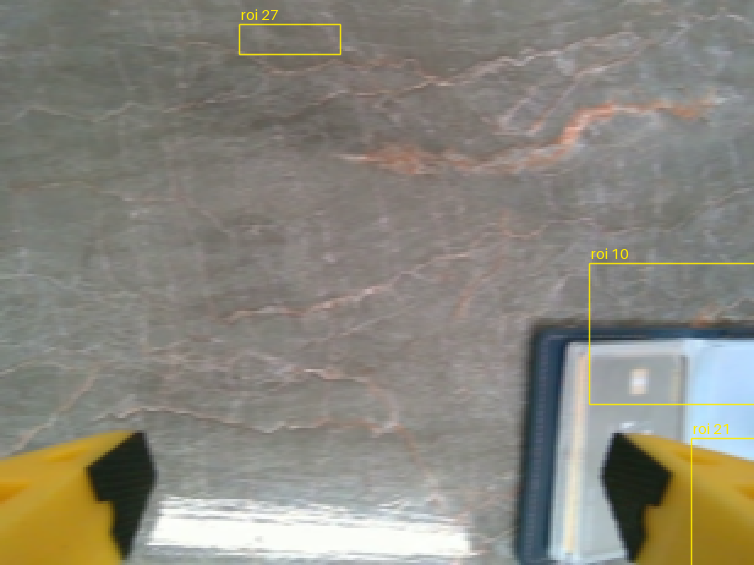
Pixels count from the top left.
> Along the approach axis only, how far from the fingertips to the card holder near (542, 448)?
7.6 cm.
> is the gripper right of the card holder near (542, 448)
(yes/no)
No.
